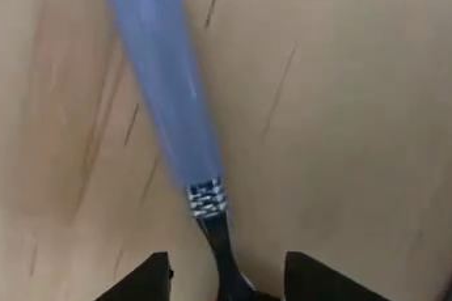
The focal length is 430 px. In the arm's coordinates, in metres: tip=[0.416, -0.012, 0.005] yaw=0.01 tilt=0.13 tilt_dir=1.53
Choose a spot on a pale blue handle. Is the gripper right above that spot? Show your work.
Pale blue handle: pixel (164, 76)
Spot straight below the gripper: (234, 262)
Gap right in the image ≈ -0.018 m
Gap up in the image ≈ 0.047 m
Image right, in the arm's axes = (cos(yaw), sin(yaw)) = (cos(0.01), sin(0.01)) = (1.000, 0.010)
Image up, in the arm's axes = (-sin(yaw), cos(yaw)) = (-0.010, 1.000)
Move = gap right × image right + gap up × image up = -0.018 × (1.000, 0.010) + 0.047 × (-0.010, 1.000) = (-0.018, 0.047) m
Target = tip + move = (0.416, -0.012) + (-0.018, 0.047) = (0.398, 0.035) m
Distance to move = √((-0.018)² + 0.047²) = 0.050 m
Lined up (within 0.02 m)? 0.050 ≥ 0.02, so no
